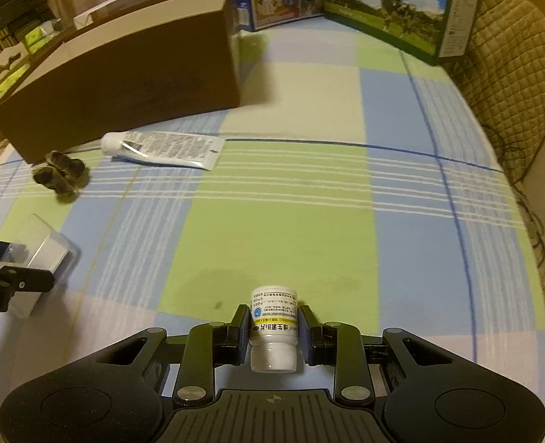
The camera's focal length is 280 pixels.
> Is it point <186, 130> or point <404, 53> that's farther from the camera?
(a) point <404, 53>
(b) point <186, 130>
(a)
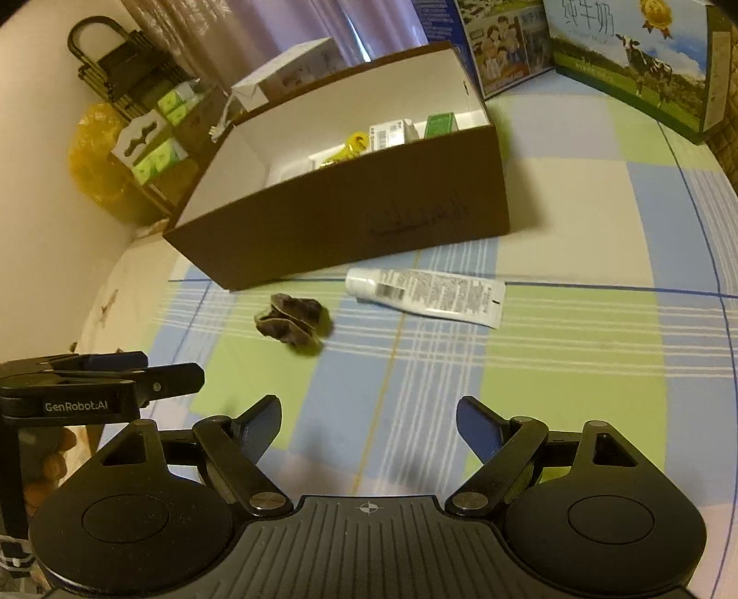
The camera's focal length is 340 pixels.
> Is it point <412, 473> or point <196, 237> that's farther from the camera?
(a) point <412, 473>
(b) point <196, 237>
(b)
